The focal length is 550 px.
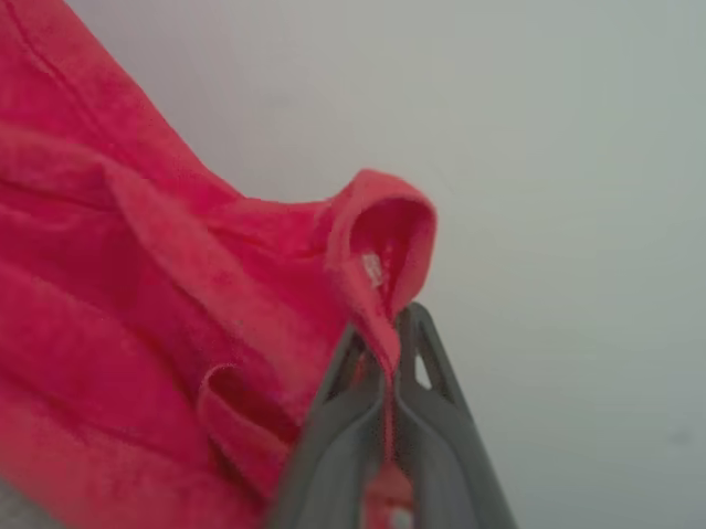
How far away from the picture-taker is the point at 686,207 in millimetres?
273

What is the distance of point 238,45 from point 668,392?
0.919 feet

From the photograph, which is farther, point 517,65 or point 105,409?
point 517,65

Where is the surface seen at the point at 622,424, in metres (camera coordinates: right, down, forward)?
(0.132, 0.079, 0.266)

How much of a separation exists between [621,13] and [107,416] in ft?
0.898

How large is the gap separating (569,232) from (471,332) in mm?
72

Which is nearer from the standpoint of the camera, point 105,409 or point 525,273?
point 105,409

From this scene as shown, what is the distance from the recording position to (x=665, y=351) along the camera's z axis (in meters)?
0.278

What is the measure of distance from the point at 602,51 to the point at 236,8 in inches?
6.94

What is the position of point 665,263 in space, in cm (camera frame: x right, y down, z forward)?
(16.2, 0.0, 27.4)

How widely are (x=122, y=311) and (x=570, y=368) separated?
0.197 meters

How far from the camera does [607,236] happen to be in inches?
10.52

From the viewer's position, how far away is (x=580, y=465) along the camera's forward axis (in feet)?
0.863

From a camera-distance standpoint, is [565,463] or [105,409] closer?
[105,409]

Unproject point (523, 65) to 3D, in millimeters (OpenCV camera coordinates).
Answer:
(82, -96, 252)

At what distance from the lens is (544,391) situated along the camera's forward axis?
0.253 meters

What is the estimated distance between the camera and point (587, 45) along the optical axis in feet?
0.827

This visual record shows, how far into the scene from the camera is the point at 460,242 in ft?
0.860

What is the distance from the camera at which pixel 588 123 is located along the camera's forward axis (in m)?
0.261

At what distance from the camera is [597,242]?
10.49 inches

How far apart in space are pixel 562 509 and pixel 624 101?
209 millimetres
